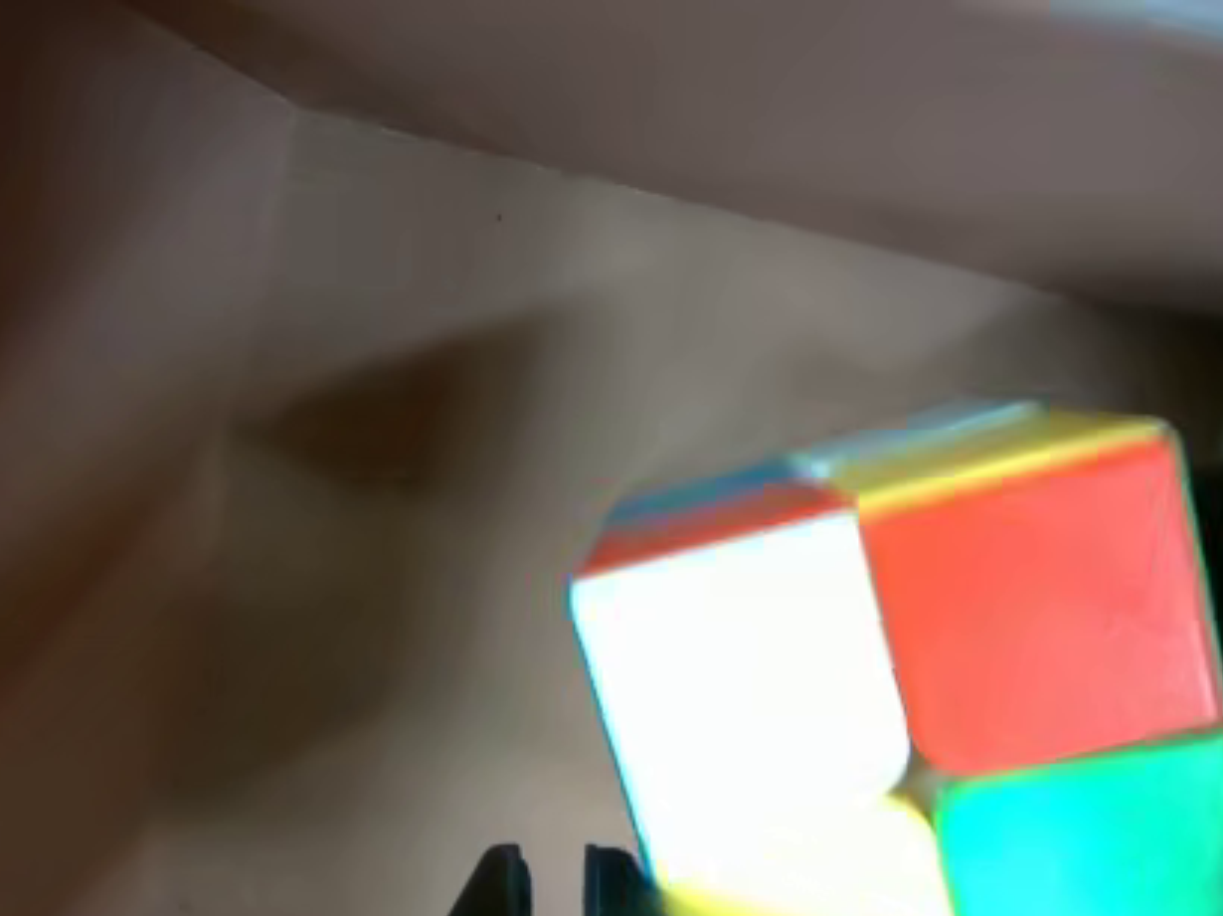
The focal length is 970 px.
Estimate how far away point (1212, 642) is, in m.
0.076
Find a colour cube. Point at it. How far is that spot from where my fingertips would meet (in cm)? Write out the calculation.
Where the fingertips would meet: at (562, 889), depth ~ 9.5 cm
Colour cube: at (893, 616), depth ~ 7.8 cm
Forward = object depth - fingertip depth = 7.8 - 9.5 = -1.7 cm
Right of the fingertips ~ 2.7 cm
Down from the fingertips ~ -2.8 cm
Distance = sqrt(forward**2 + right**2 + down**2) = sqrt((-1.7)**2 + 2.7**2 + (-2.8)**2) = 4.2 cm
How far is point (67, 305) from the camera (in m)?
0.090
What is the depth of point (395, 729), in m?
0.144
